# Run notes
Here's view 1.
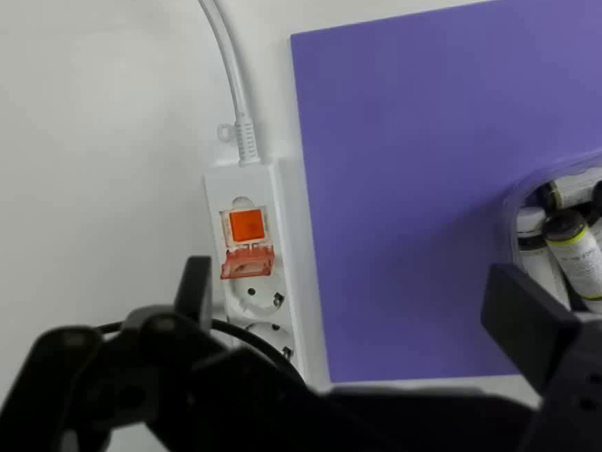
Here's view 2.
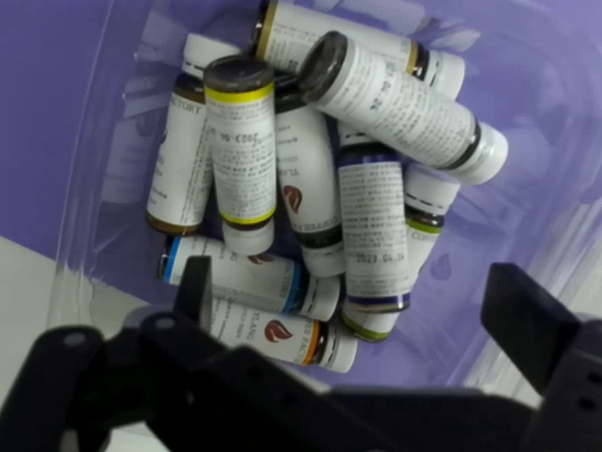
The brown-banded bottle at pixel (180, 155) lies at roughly 0.189 m from the camera.
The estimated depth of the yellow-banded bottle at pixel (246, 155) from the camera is 0.174 m.
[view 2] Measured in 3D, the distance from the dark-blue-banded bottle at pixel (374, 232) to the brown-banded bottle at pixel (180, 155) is 0.079 m.
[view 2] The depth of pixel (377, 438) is 0.076 m.
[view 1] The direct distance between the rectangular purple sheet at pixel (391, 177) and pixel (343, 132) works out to 0.045 m.
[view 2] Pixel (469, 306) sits 0.251 m from the camera.
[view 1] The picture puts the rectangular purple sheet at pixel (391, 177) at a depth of 0.356 m.
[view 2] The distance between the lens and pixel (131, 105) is 0.205 m.
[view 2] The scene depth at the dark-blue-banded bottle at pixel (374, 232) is 0.193 m.
